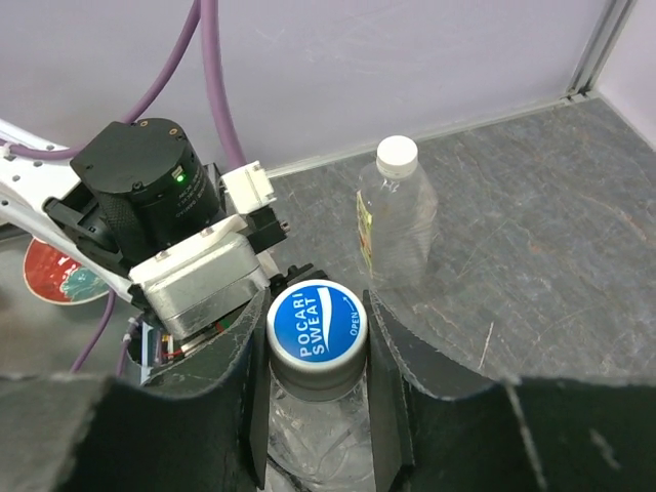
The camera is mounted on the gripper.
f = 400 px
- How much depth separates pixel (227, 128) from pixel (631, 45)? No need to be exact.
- Depth difference is 20 in.
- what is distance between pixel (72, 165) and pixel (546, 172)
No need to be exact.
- About 26 in, straight-line.
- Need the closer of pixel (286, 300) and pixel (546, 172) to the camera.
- Pixel (286, 300) is nearer.
